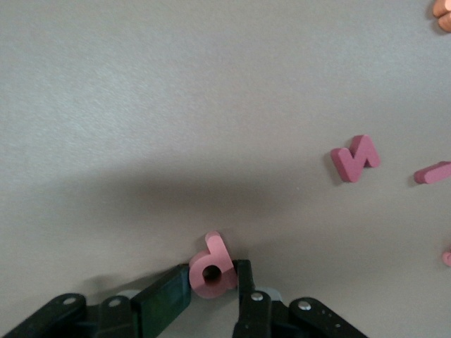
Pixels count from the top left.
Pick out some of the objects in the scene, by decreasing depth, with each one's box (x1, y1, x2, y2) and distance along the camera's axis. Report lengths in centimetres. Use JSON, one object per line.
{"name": "pink foam piece", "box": [414, 161, 451, 184], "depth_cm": 17.6}
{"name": "pink foam piece", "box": [330, 134, 381, 182], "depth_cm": 16.0}
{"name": "pink foam piece", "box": [189, 231, 237, 299], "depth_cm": 14.6}

